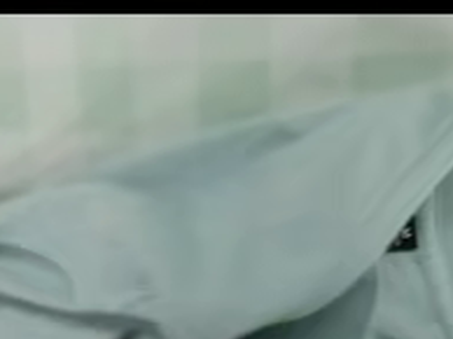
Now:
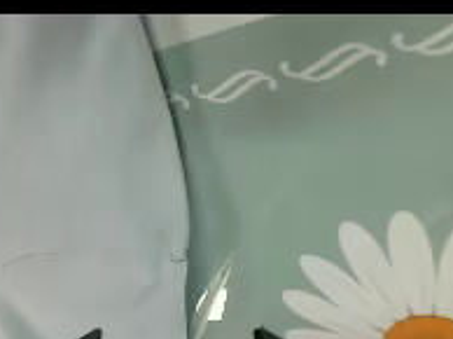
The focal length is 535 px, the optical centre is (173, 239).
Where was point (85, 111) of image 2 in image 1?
out of view
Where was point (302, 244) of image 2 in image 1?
out of view
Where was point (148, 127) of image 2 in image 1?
out of view
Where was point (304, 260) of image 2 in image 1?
out of view
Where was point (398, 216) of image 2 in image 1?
out of view
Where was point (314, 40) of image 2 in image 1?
out of view
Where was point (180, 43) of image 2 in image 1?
out of view
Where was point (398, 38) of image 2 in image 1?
out of view
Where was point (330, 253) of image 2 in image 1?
out of view
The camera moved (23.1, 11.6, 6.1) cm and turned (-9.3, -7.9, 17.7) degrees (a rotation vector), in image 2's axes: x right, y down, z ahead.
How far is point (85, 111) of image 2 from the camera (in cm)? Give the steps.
In image 1: out of view, so can't triangulate
Depth ~ 24.1 cm
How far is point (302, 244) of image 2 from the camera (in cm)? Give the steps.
In image 1: out of view, so can't triangulate
Depth ~ 22.0 cm
